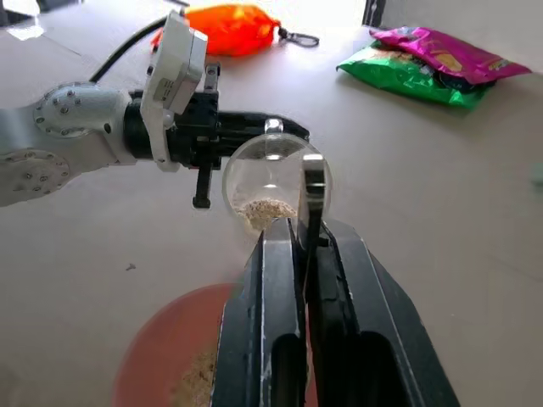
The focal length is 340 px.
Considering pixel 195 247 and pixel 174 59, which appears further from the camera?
pixel 195 247

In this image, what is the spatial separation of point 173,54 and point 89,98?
79 mm

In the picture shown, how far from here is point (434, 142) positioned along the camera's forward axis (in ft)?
1.41

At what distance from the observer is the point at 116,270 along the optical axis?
0.30 meters

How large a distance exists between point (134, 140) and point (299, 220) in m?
0.21

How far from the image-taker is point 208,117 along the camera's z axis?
0.24 metres

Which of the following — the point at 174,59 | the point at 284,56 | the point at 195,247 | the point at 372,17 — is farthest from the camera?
the point at 372,17

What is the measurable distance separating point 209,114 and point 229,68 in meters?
0.33

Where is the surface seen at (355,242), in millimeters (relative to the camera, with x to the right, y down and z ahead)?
(19, 8, 76)

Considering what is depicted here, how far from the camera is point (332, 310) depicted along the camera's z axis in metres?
0.06

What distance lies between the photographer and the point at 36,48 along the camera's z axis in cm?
55.8

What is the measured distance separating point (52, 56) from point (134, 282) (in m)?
0.47

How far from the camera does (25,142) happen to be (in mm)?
224

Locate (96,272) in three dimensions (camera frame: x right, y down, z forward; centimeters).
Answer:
(-15.7, 5.8, 29.9)

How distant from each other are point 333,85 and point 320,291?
0.49m

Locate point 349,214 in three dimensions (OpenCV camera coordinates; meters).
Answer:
(0.079, 0.007, 0.342)

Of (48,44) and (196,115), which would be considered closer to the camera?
(196,115)

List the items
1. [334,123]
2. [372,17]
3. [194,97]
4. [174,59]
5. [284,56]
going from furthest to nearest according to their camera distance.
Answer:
[372,17] → [284,56] → [334,123] → [194,97] → [174,59]

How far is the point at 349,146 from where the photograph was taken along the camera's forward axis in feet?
1.36

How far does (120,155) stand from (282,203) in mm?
133

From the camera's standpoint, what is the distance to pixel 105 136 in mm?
243

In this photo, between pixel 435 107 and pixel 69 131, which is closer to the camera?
pixel 69 131

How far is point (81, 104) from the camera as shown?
0.23 meters
